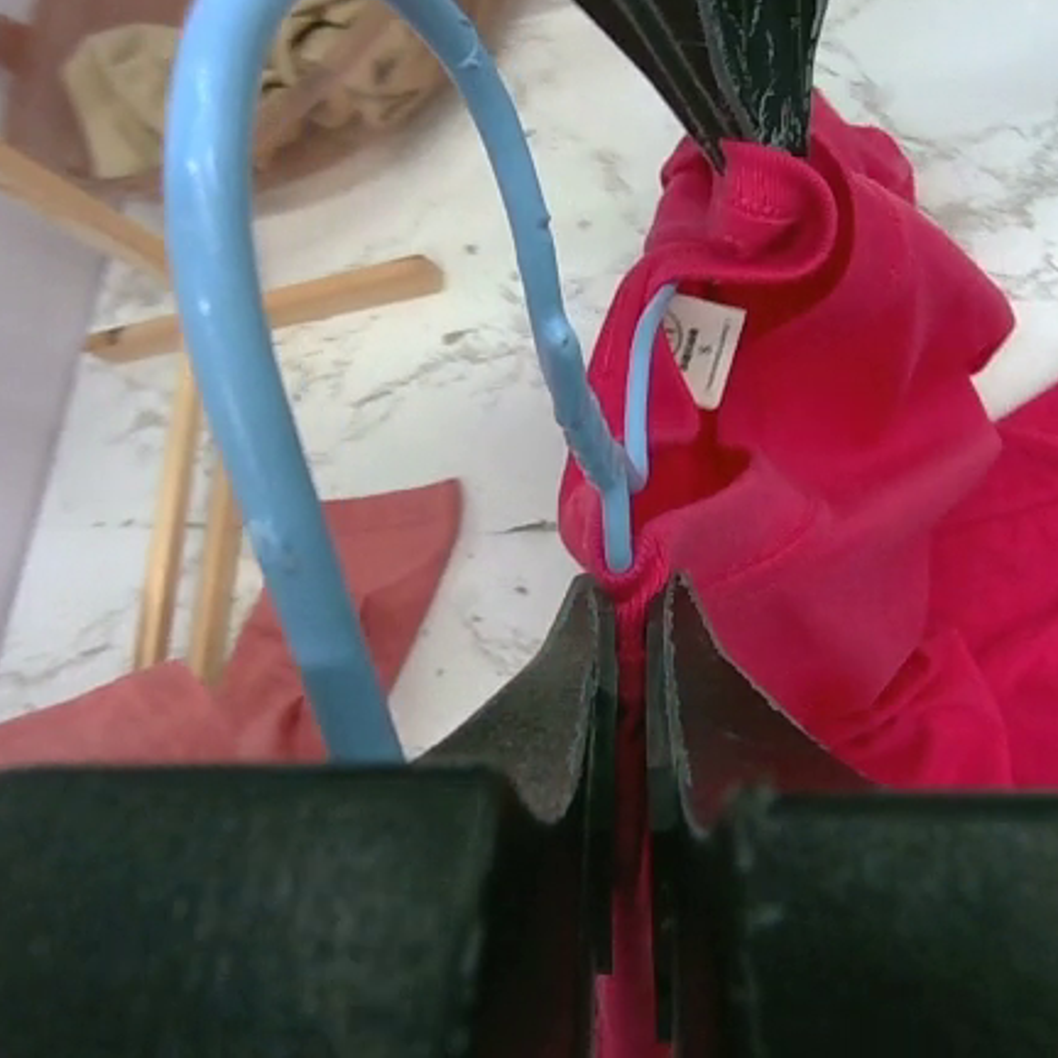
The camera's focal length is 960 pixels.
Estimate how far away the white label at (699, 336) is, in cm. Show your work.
True span: about 1.9 cm
Opposite edges: (688, 384), (708, 303)
Apparent span = sqrt((708 - 688)^2 + (384 - 303)^2) = 83 px
Depth = focal length * true span / apparent span = 960 * 1.9 / 83 = 22.0 cm
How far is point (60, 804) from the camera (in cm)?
3.4
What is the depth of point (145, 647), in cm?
49.8
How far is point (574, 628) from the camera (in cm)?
11.5
